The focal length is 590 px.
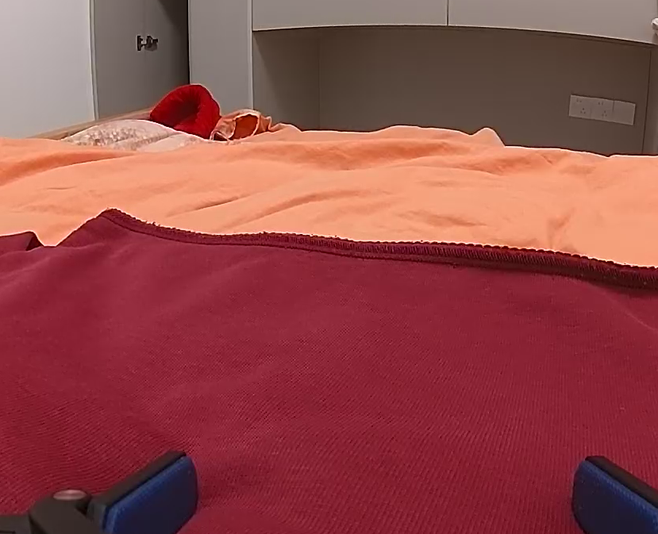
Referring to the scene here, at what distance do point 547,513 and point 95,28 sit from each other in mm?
2326

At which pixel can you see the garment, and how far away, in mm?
(338, 381), 211 mm

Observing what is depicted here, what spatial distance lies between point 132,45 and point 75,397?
2.329 m

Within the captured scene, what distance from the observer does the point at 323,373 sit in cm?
21.6

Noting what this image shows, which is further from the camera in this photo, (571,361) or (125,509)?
(571,361)

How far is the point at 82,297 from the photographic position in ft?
0.879

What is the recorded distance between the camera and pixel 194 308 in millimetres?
260

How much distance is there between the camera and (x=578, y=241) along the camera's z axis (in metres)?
0.379

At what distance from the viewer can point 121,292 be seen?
27.6 cm

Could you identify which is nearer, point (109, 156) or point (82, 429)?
point (82, 429)

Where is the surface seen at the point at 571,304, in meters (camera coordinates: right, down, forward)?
(0.112, 0.016, 0.256)

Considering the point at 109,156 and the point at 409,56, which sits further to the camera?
the point at 409,56

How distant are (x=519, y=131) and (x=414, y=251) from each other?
210.6 cm

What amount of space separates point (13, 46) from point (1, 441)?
201.3 cm

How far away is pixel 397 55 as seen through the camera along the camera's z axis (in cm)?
231.6

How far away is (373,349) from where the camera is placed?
232mm

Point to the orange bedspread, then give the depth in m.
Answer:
[616, 198], 0.491 m

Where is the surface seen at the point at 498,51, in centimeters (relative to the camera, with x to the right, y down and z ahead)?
(64.6, -86.3, 214.5)

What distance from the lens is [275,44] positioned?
214.4 centimetres
